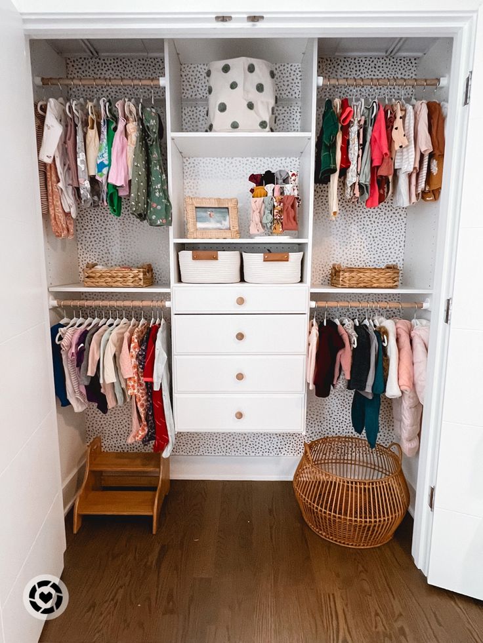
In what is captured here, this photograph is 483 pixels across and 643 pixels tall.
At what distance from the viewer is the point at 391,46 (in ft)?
6.84

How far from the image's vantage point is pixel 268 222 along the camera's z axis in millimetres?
2031

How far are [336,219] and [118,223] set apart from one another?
1.24 m

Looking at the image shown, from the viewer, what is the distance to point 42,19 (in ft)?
4.79

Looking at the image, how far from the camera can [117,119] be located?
1952 mm

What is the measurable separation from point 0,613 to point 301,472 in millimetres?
1456

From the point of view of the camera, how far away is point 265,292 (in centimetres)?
196

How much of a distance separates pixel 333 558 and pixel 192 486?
92 centimetres

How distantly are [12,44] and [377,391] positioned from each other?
202cm

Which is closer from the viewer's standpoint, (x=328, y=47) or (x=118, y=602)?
(x=118, y=602)

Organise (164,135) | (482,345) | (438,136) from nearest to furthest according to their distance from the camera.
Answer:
(482,345) < (438,136) < (164,135)

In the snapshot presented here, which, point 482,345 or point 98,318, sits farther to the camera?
point 98,318

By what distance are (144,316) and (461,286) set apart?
165 cm

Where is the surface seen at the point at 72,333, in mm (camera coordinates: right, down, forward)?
(-827, 61, 2016)

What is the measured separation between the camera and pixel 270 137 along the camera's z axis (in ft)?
6.27

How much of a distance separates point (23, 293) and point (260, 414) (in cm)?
120

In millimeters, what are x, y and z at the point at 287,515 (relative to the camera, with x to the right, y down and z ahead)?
(251, 1055, 2236)

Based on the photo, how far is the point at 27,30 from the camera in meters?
1.49

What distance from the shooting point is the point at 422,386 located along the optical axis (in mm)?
1946

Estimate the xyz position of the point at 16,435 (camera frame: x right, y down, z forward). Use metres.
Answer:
(-0.75, 0.38, 1.37)

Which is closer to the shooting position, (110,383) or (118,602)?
(118,602)

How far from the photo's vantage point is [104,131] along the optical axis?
1903 mm

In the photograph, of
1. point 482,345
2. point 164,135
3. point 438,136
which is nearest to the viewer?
point 482,345
